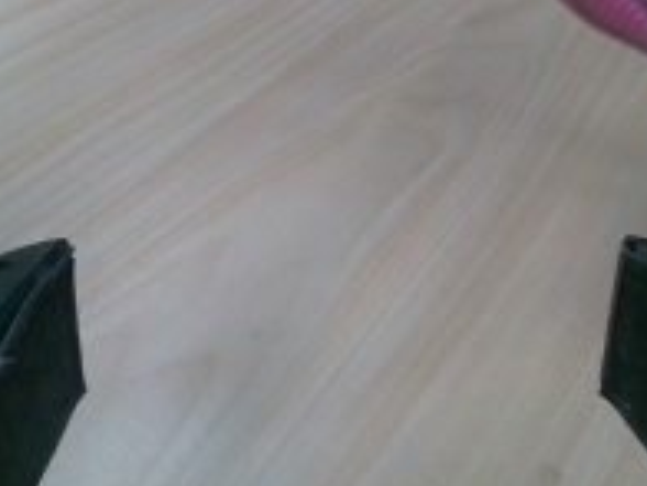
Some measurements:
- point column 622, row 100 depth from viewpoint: 28.7 cm.
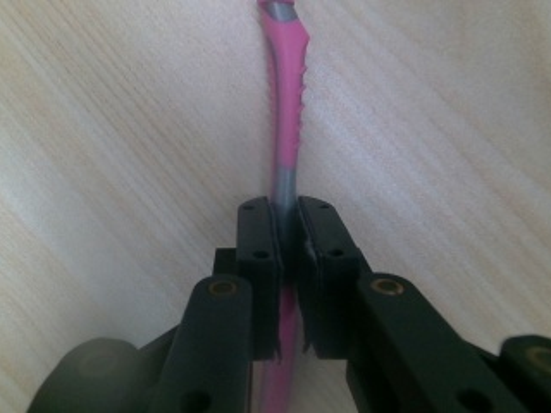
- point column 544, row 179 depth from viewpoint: 11.4 cm.
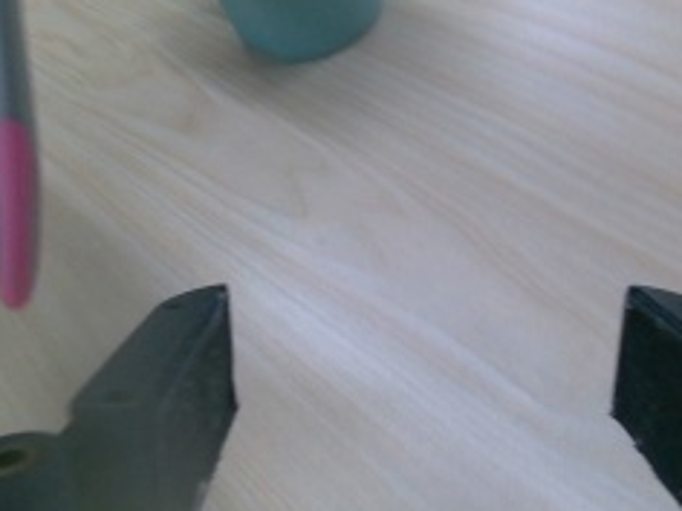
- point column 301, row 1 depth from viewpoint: 26.6 cm.
